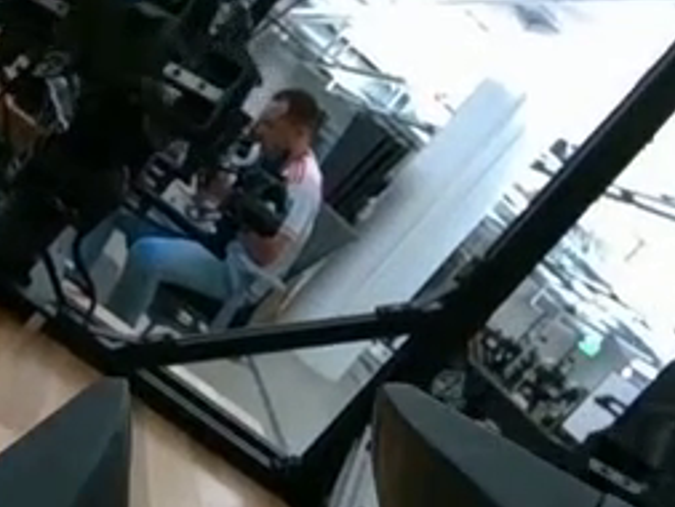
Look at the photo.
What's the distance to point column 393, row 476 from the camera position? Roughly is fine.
0.1 m

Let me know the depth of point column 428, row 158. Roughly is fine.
4.6 m

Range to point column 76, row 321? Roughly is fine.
0.7 m

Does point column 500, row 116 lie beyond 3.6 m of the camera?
yep

